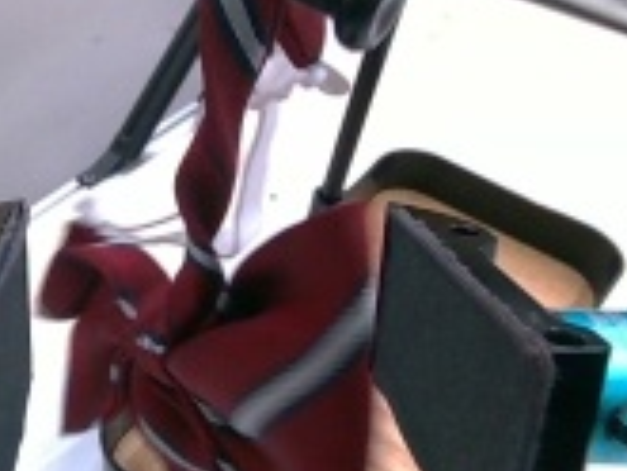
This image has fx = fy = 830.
Checking: how far is the surface at (x=39, y=115) from my camera right now? I need it in inches.
=> 56.9 in
Between the surface at (x=5, y=256) and the surface at (x=302, y=381), which is further from where the shot was taken?
=> the surface at (x=302, y=381)
Tell me how far into the scene the surface at (x=93, y=142) sits, measured from the camera. I need it in inches.
=> 55.5 in
What's the distance from my viewpoint to the surface at (x=522, y=393)? I need it in inches.
=> 3.1 in
